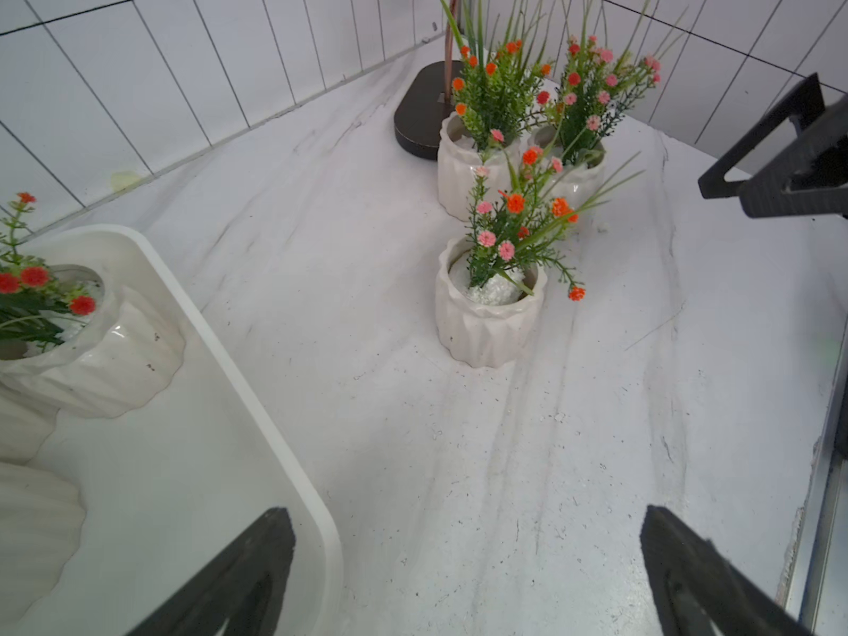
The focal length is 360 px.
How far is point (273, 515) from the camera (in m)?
0.088
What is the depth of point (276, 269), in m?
0.355
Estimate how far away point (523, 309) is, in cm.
26.9
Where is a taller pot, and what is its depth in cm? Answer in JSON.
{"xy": [458, 160], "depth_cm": 36.0}
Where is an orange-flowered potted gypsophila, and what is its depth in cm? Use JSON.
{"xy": [497, 85], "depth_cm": 30.8}
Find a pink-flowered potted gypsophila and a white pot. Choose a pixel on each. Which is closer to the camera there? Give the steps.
Pink-flowered potted gypsophila: at (476, 267), depth ≈ 24.4 cm
White pot: at (483, 333), depth ≈ 28.3 cm
Comparison: 24.4 < 28.3
Answer: pink-flowered potted gypsophila
